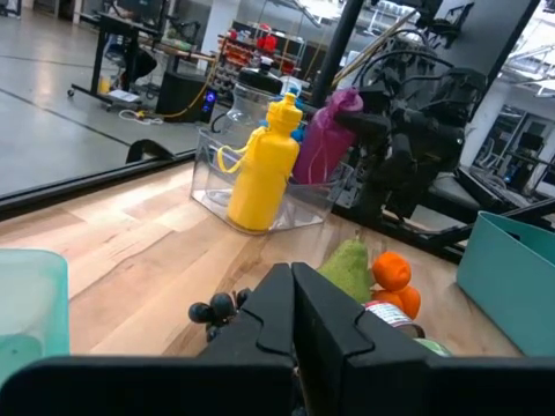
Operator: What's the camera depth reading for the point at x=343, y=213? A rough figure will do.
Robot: 74cm
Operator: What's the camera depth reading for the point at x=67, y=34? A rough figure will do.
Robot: 547cm
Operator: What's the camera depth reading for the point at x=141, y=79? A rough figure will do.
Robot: 443cm
